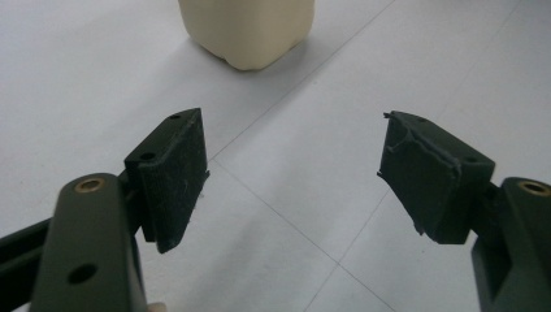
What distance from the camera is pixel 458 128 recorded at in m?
0.19

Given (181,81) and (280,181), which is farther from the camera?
(181,81)

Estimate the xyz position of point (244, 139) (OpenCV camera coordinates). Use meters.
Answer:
(-0.019, -0.010, 0.178)

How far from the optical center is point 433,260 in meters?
0.14

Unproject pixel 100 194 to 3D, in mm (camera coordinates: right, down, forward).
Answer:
(-46, 10, 73)

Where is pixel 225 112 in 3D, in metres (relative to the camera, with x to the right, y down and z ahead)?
(-0.033, -0.029, 0.189)

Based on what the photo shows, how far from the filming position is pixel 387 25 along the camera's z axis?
247mm

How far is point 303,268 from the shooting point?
5.51 inches

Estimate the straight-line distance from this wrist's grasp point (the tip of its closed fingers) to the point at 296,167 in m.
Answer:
0.06

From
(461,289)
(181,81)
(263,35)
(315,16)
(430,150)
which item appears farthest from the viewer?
(315,16)

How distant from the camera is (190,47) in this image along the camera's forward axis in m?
0.22

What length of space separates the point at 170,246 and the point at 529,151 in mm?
223

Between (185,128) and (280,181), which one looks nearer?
(185,128)

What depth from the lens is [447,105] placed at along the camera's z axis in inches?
7.91

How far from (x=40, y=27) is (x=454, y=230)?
0.31m

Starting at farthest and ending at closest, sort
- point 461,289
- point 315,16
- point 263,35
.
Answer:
point 315,16 → point 263,35 → point 461,289

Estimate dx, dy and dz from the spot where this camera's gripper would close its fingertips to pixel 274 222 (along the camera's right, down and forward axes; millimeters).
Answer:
(-5, 40, 43)

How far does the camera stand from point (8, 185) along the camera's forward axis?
155 millimetres

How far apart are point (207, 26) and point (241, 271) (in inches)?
6.09

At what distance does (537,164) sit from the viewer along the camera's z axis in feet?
0.59

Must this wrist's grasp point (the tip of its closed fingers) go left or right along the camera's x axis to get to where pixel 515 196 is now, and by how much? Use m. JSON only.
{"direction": "right", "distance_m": 0.052}

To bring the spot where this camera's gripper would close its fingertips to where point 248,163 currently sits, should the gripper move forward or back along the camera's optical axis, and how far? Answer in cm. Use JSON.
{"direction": "forward", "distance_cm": 6.2}

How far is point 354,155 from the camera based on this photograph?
0.17 metres

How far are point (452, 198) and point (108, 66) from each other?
0.751ft

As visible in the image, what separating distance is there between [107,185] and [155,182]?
0.01 metres

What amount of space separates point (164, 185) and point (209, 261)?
72 mm

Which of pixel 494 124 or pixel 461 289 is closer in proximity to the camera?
pixel 461 289
